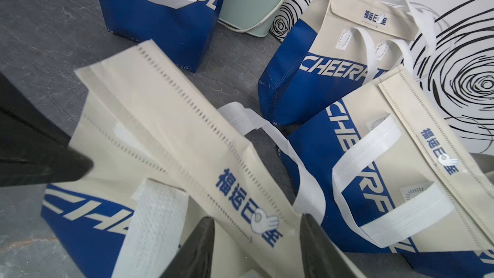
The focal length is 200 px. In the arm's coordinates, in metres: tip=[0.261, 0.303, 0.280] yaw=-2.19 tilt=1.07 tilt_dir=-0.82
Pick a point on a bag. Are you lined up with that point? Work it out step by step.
Bag: at (160, 18)
Spot straight below the gripper: (200, 239)
Gap right in the picture ≈ -0.126 m
Gap up in the picture ≈ 0.291 m
Picture right, in the arm's axes = (cos(yaw), sin(yaw)) = (cos(-2.19), sin(-2.19)) = (-0.580, -0.814)
Picture up, in the arm's axes = (-sin(yaw), cos(yaw)) = (0.814, -0.580)
Move = gap right × picture right + gap up × picture up = -0.126 × (-0.580, -0.814) + 0.291 × (0.814, -0.580) = (0.310, -0.066) m
New position = tip + move = (0.261, 0.303) + (0.310, -0.066) = (0.571, 0.237) m
Length of the move = √(0.310² + (-0.066)²) = 0.317 m
Lined up (within 0.02 m)? 0.317 ≥ 0.02, so no
